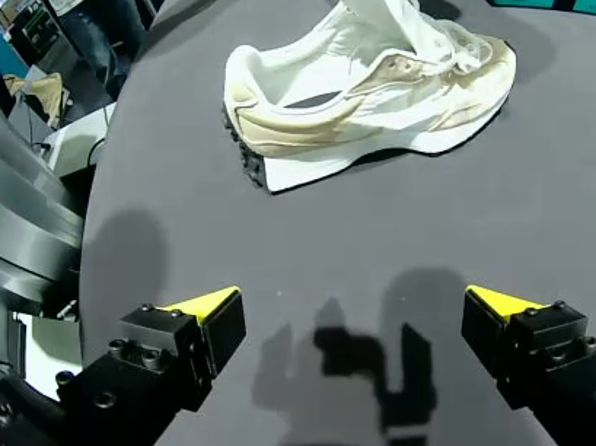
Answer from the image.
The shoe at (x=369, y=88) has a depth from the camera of 192mm.
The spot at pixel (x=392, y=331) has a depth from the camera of 220mm.
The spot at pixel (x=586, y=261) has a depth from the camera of 187mm.
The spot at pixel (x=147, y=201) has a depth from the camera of 316mm.
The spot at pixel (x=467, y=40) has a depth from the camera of 202mm.
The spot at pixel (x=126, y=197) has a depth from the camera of 327mm.
